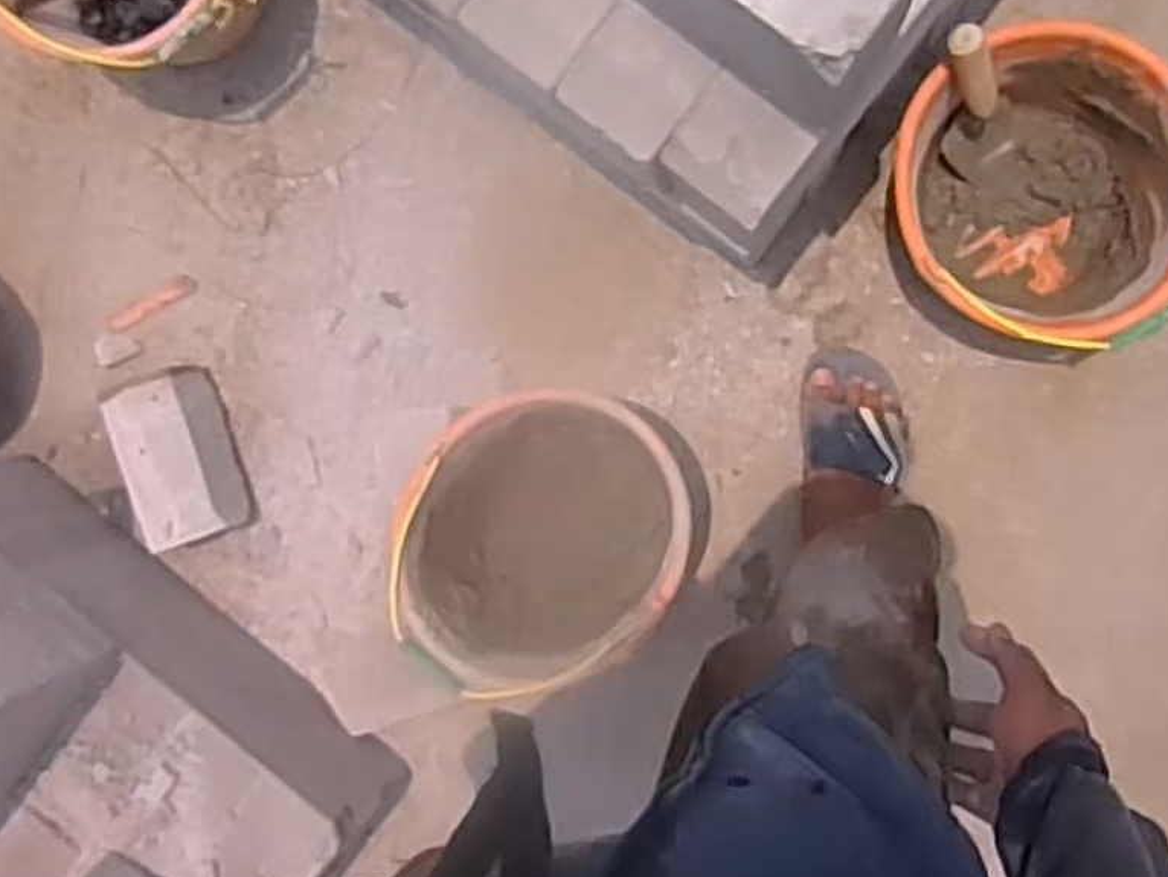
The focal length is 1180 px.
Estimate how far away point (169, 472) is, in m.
1.319
